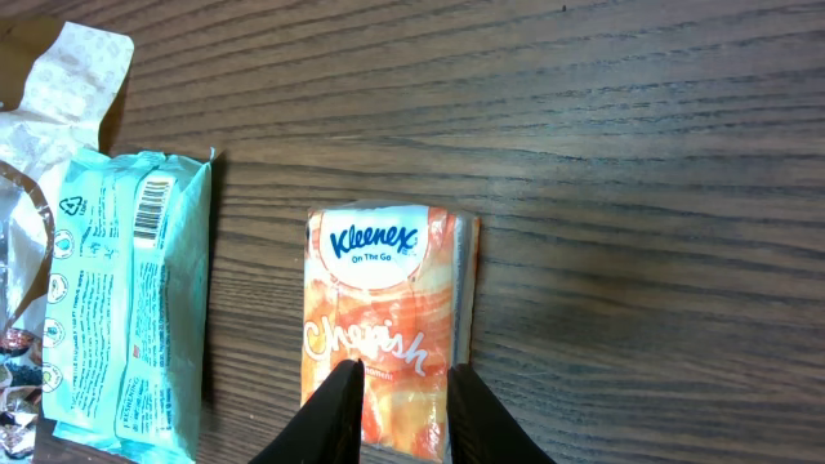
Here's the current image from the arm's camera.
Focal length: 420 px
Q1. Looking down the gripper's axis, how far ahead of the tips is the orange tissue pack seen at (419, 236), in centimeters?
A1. Approximately 2.7 cm

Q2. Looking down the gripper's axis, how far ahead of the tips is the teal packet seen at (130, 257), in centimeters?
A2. Approximately 7.7 cm

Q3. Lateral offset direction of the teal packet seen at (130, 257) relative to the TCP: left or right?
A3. Left

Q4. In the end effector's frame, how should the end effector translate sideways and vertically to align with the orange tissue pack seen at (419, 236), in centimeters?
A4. Right by 0.3 cm / up by 2.4 cm

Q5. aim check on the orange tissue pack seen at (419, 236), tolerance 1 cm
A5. Nope

